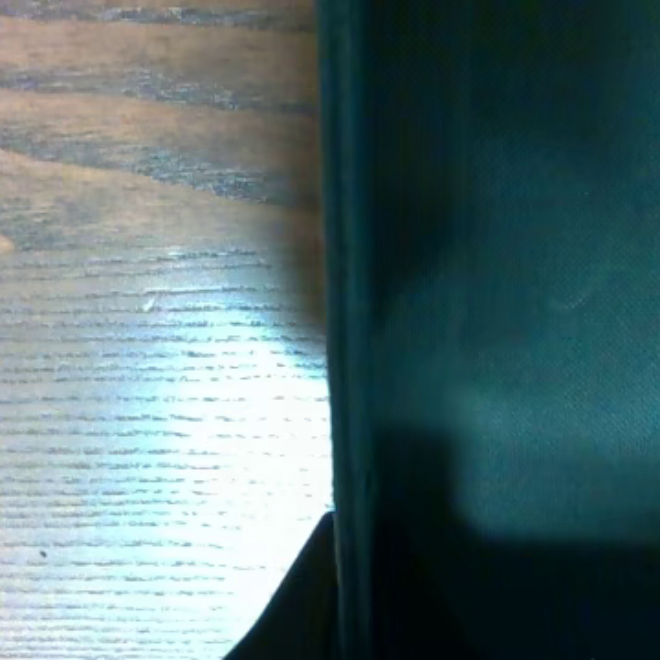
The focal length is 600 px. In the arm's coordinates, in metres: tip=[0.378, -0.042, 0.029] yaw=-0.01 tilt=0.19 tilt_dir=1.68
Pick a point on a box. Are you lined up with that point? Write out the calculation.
Box: at (649, 275)
Where the gripper would land: (360, 433)
Gap right in the image ≈ 0.058 m
Gap up in the image ≈ 0.038 m
Image right, in the arm's axes = (cos(yaw), sin(yaw)) = (cos(-0.01), sin(-0.01)) = (1.000, -0.010)
Image up, in the arm's axes = (-sin(yaw), cos(yaw)) = (0.010, 1.000)
Move = gap right · image right + gap up · image up = 0.058 · (1.000, -0.010) + 0.038 · (0.010, 1.000) = (0.058, 0.037) m
New position = tip + move = (0.378, -0.042) + (0.058, 0.037) = (0.436, -0.005) m
Distance to move = √(0.058² + 0.037²) = 0.069 m
Lined up (within 0.02 m)? 0.069 ≥ 0.02, so no
